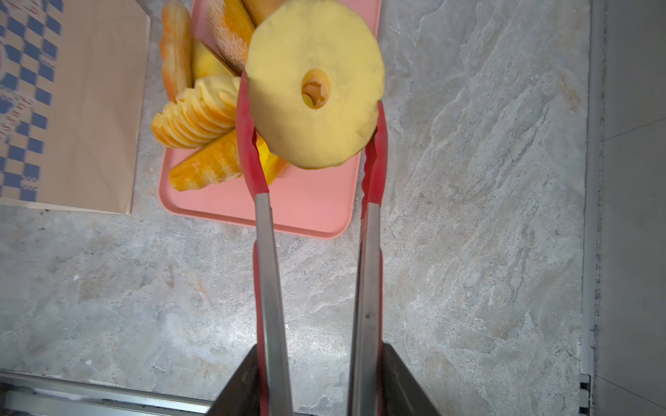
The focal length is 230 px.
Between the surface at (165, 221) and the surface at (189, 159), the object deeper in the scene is the surface at (165, 221).
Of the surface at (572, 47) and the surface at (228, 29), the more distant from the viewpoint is the surface at (572, 47).
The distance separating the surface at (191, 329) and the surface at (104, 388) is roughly 14.0 centimetres.
